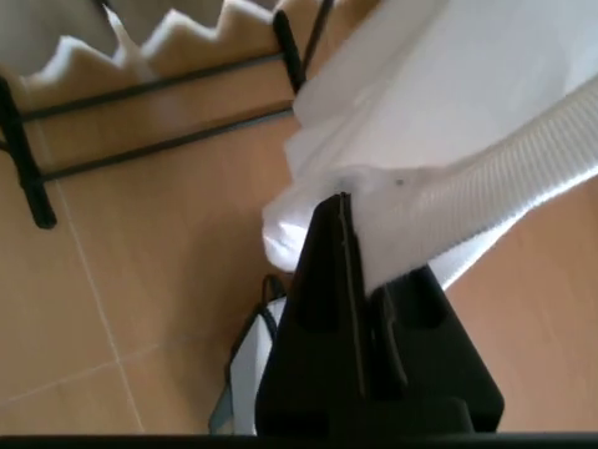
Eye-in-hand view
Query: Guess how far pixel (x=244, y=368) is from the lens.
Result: I'd estimate 0.897 m.
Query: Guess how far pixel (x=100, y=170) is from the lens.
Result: I'd estimate 1.113 m.
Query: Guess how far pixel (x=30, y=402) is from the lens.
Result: I'd estimate 1.059 m.
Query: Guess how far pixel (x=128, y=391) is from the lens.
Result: I'd estimate 1.092 m.
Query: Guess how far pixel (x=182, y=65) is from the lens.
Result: I'd estimate 1.154 m.
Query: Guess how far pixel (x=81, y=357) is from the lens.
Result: I'd estimate 1.083 m.
